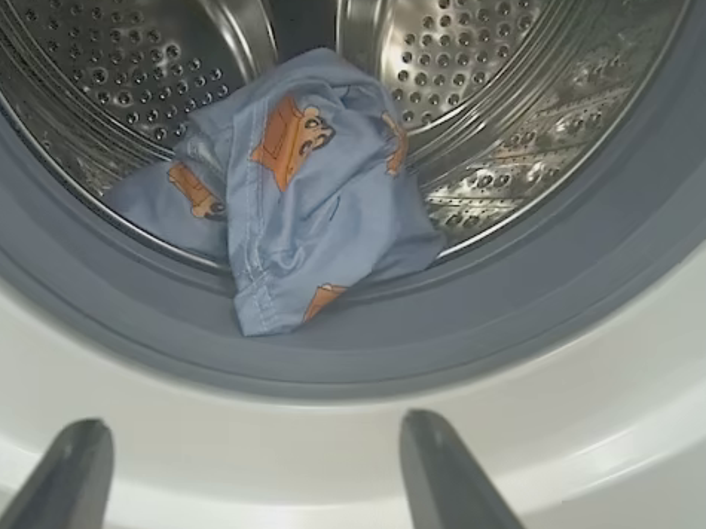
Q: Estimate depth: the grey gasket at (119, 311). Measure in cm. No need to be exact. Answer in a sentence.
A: The camera sees the grey gasket at (119, 311) at a depth of 26 centimeters.
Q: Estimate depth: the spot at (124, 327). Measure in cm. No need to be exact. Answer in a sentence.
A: The camera sees the spot at (124, 327) at a depth of 26 centimeters.
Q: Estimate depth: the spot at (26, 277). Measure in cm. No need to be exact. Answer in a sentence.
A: The camera sees the spot at (26, 277) at a depth of 25 centimeters.
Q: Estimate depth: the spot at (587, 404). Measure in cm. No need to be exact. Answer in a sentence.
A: The camera sees the spot at (587, 404) at a depth of 32 centimeters.
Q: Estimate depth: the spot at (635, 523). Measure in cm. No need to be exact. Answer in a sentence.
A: The camera sees the spot at (635, 523) at a depth of 35 centimeters.
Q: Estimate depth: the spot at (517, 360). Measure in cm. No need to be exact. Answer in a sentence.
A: The camera sees the spot at (517, 360) at a depth of 30 centimeters.
